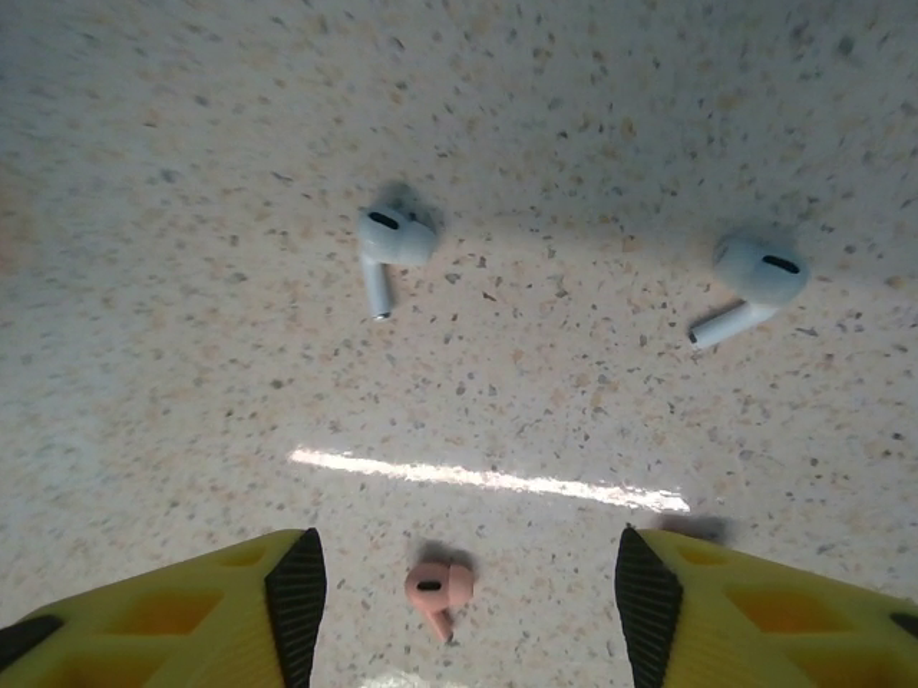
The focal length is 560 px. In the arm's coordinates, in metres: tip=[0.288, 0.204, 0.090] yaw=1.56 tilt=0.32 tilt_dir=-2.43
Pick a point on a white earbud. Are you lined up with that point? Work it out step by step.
White earbud: pixel (389, 244)
Where the gripper would land: (524, 405)
Error right in the picture ≈ -0.037 m
Error up in the picture ≈ 0.049 m
Picture right, in the arm's axes = (cos(yaw), sin(yaw)) = (cos(1.56), sin(1.56)) = (0.011, 1.000)
Picture up, in the arm's axes = (-sin(yaw), cos(yaw)) = (-1.000, 0.011)
Move = error right × picture right + error up × picture up = -0.037 × (0.011, 1.000) + 0.049 × (-1.000, 0.011) = (-0.049, -0.036) m
Goal = tip + move = (0.288, 0.204) + (-0.049, -0.036) = (0.239, 0.168) m
Length of the move = √((-0.049)² + (-0.036)²) = 0.061 m
Lined up (within 0.02 m)? 0.061 ≥ 0.02, so no
